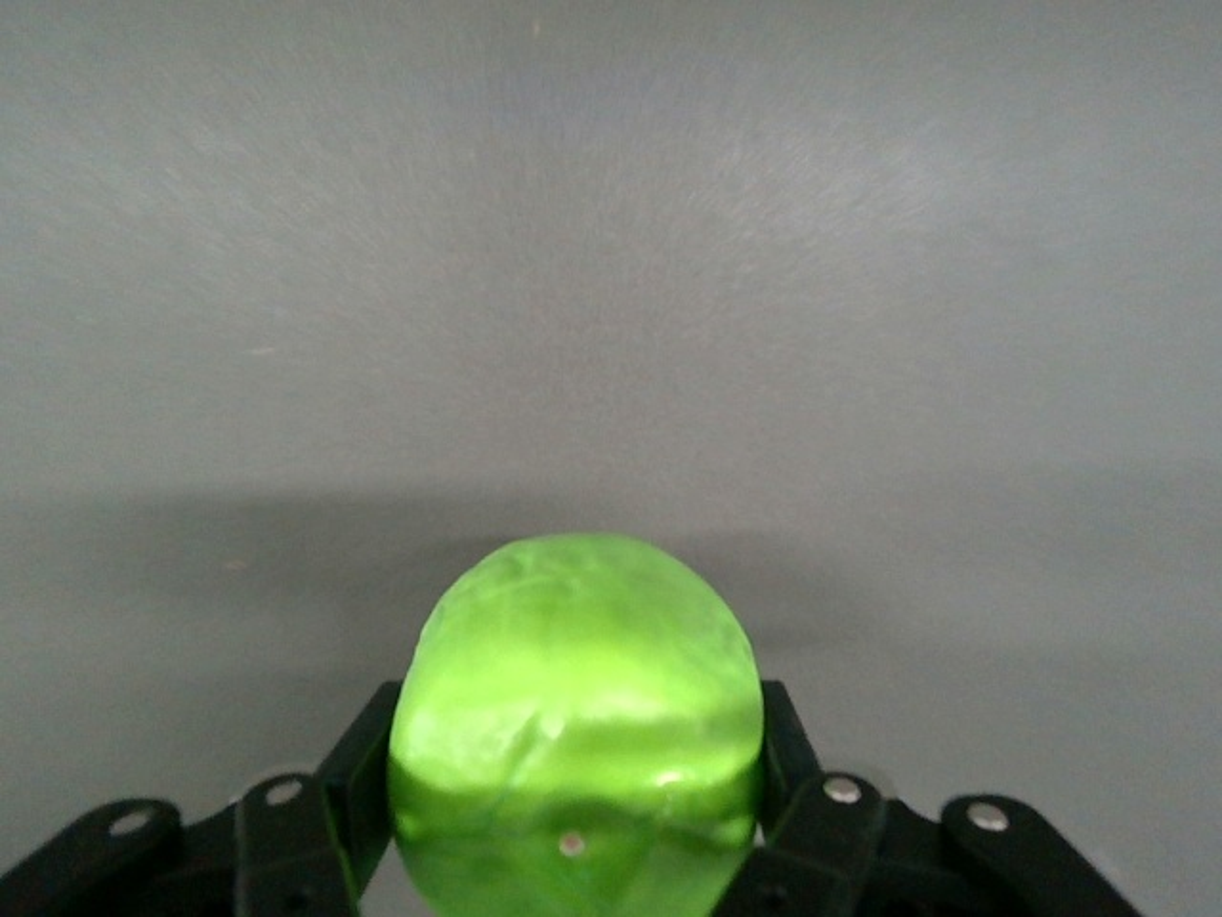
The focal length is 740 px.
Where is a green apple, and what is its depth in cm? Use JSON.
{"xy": [579, 730], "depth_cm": 11.5}
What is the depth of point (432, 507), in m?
0.22
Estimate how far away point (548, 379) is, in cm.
21.4
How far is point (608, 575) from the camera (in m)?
0.13
